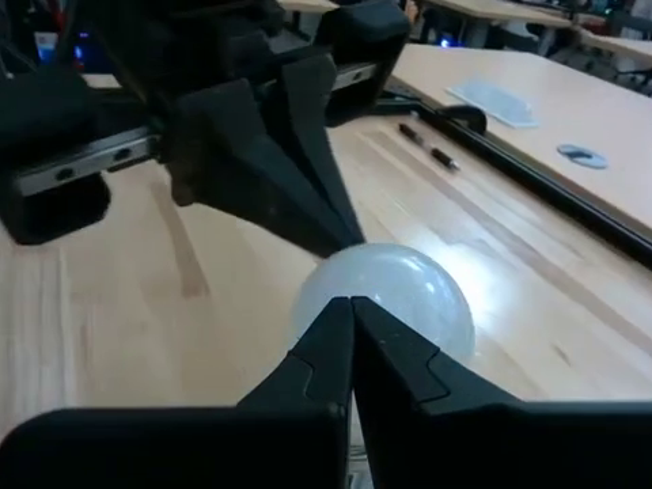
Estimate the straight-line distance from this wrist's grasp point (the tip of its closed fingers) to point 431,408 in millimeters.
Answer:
52

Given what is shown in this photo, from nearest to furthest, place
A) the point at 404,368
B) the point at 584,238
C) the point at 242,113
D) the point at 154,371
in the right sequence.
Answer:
the point at 404,368
the point at 242,113
the point at 154,371
the point at 584,238

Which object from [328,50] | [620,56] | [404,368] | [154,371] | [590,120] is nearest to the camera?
[404,368]

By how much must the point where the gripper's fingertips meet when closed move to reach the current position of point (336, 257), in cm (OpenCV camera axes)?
(-0.6, -1.4, 3.7)

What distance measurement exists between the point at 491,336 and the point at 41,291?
32.4 cm

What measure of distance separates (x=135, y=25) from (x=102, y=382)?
194mm

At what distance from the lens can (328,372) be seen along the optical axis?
0.068 m

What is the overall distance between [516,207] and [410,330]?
48.0 centimetres

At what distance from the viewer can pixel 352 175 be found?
1.668 feet

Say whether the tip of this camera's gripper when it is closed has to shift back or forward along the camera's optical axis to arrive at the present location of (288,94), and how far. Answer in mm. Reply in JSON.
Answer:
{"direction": "forward", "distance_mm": 55}

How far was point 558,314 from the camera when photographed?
0.367 metres

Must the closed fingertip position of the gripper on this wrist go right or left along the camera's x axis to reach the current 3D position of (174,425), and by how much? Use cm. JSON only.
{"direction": "left", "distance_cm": 2.2}

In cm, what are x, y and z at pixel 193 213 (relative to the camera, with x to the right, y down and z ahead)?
(-12.0, -2.8, 40.0)

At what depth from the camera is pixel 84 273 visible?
31.9 centimetres

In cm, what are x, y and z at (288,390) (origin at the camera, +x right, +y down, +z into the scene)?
(-0.5, 2.1, 6.3)

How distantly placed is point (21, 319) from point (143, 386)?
0.319 feet

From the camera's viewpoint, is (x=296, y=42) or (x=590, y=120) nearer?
(x=296, y=42)

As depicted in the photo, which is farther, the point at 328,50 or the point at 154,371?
the point at 154,371

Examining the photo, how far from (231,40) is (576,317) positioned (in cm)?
34.7

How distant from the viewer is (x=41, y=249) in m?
0.332

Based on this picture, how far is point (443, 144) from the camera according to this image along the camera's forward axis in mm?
637

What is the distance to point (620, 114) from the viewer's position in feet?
3.029

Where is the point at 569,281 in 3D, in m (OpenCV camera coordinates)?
(0.225, 0.035, 0.408)

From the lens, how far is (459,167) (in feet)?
1.894

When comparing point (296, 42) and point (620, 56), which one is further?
point (620, 56)

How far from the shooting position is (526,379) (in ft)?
0.999

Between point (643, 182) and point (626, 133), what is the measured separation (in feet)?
0.803
